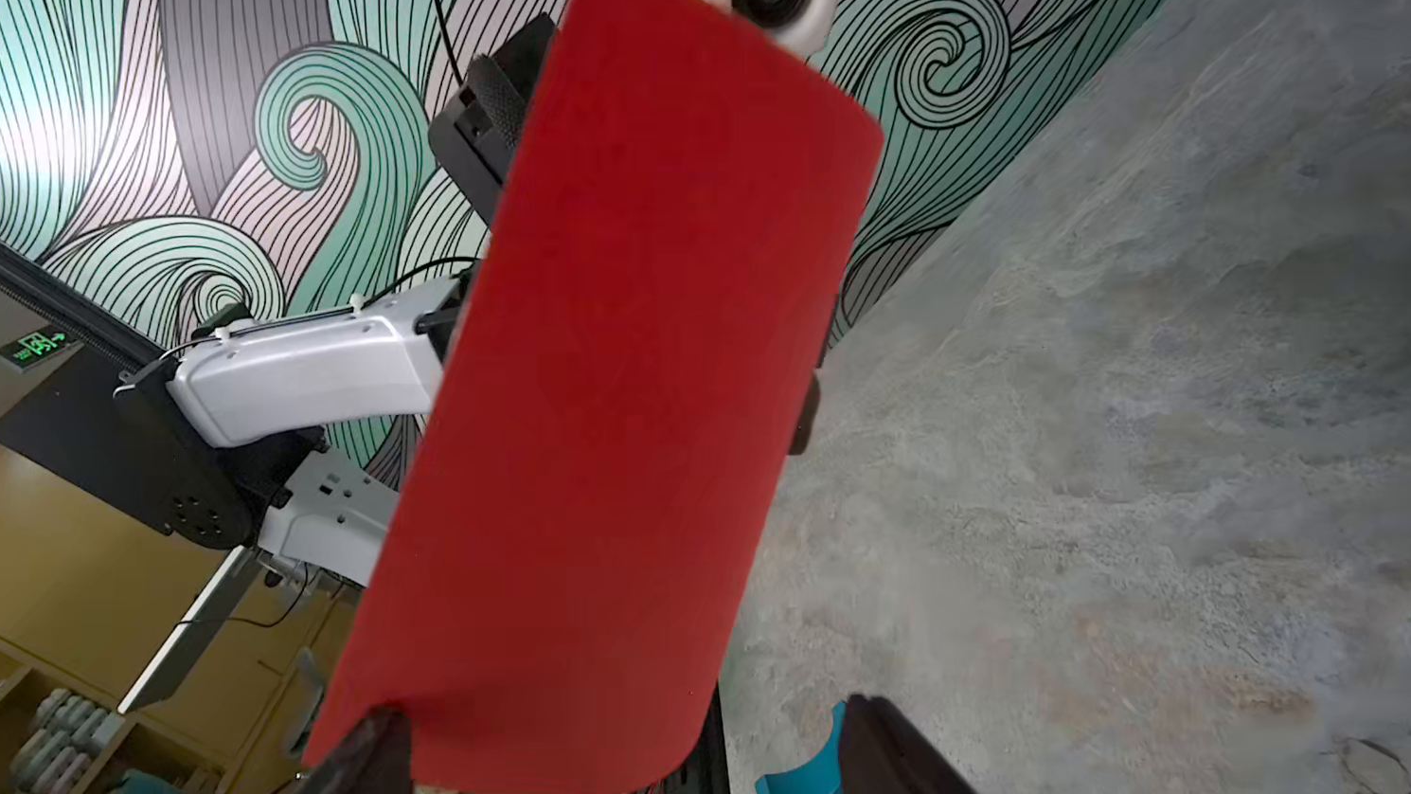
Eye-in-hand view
Input: Work out how far the red paper sheet is from the camera's viewpoint.
Output: 90 mm or so.
